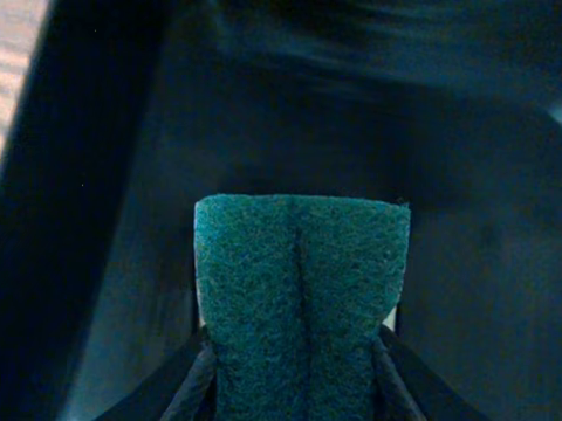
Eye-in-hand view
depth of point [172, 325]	4.6 in
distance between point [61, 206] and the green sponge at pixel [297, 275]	2.5 in
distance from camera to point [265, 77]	5.1 in
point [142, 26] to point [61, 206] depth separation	0.8 in
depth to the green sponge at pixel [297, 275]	3.5 in
